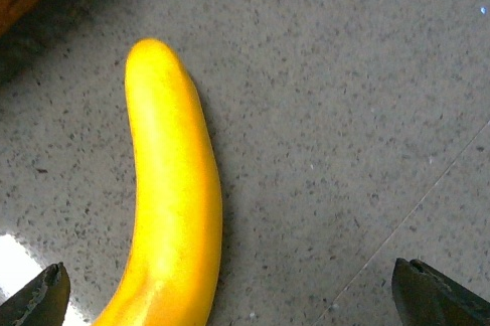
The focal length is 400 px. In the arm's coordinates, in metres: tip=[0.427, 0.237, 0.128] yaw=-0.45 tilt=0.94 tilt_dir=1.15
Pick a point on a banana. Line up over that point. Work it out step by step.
Banana: at (171, 238)
Going straight down, the gripper lands at: (210, 304)
Error right in the picture ≈ -0.016 m
Error up in the picture ≈ 0.023 m
Picture right, in the arm's axes = (cos(yaw), sin(yaw)) = (cos(-0.45), sin(-0.45)) = (0.900, -0.435)
Picture up, in the arm's axes = (-sin(yaw), cos(yaw)) = (0.435, 0.900)
Move = error right * picture right + error up * picture up = -0.016 * (0.900, -0.435) + 0.023 * (0.435, 0.900) = (-0.004, 0.028) m
Goal = tip + move = (0.427, 0.237) + (-0.004, 0.028) = (0.423, 0.265) m
Distance to move = sqrt((-0.004)^2 + 0.028^2) = 0.028 m
Lined up before the move (within 0.02 m)? 0.028 >= 0.02, so no
